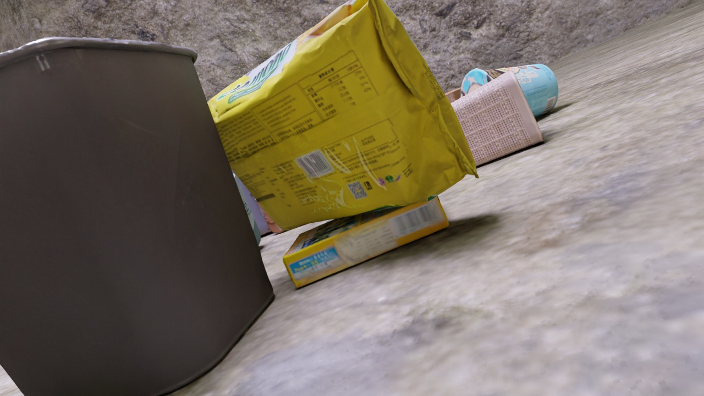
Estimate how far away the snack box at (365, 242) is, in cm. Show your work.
Edge pixels: (285, 266), (440, 202)
Physical size ~ 15.0 cm
Size in the image = sqrt((440 - 285)**2 + (266 - 202)**2) = 168 px
Focal length ~ 500 px
Distance from the camera = focal length * physical size / size in the image = 500 * 15.0 / 168 = 44.6 cm
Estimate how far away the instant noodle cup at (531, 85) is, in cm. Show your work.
Edge pixels: (466, 74), (557, 100)
Physical size ~ 14.9 cm
Size in the image = sqrt((557 - 466)**2 + (100 - 74)**2) = 95 px
Distance from the camera = focal length * physical size / size in the image = 500 * 14.9 / 95 = 78.4 cm
